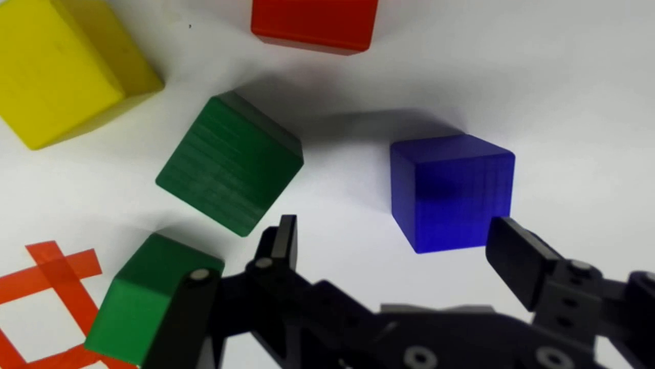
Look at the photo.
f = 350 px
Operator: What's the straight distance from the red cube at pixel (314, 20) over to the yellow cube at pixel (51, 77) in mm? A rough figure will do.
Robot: Somewhere around 108mm.
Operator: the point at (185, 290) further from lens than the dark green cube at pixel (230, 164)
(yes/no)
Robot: no
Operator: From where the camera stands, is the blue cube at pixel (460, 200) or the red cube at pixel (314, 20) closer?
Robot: Should be the red cube.
